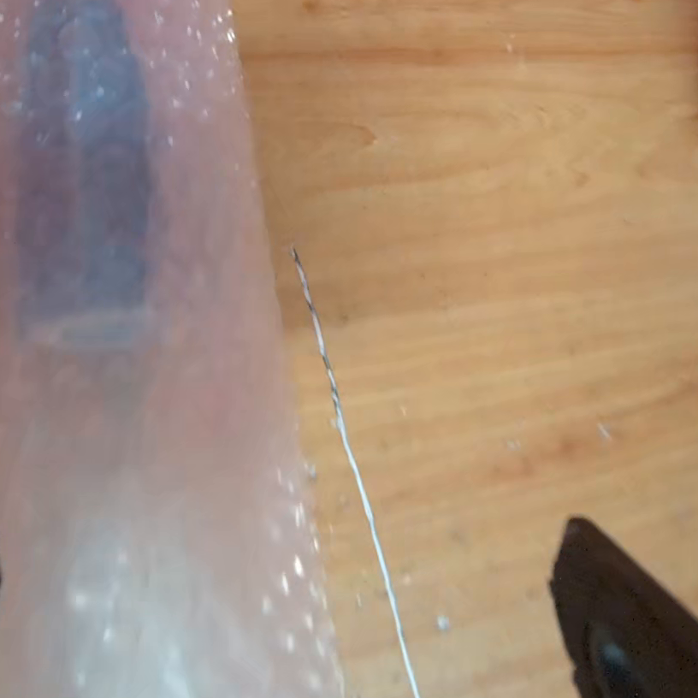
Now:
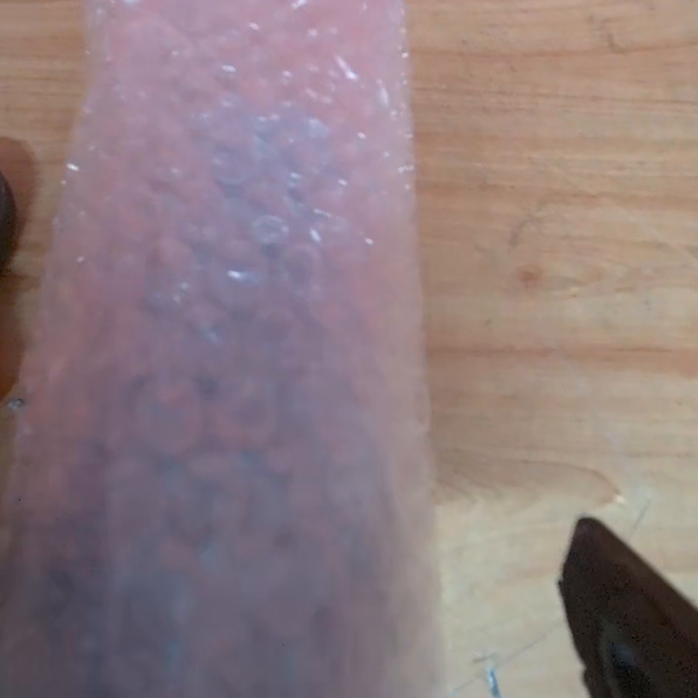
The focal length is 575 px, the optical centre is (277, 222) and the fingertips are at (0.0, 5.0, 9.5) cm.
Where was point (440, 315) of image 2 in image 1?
[248, 32]
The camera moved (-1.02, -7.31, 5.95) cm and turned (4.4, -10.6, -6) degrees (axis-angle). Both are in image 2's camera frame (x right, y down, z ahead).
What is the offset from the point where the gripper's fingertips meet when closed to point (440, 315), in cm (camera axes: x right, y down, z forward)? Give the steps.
Match in image 1: (248, 32)
Lens distortion: small, but non-square pixels can throw off triangulation
Depth ≈ 15.9 cm
Right of the camera ≈ 4.5 cm
Down from the camera ≈ 2.4 cm
From the fingertips = (right, down, depth) - fingertips = (4.5, 2.4, 15.9) - (0.0, 5.0, 9.5) = (4.5, -2.6, 6.4) cm
Between the fingers? no
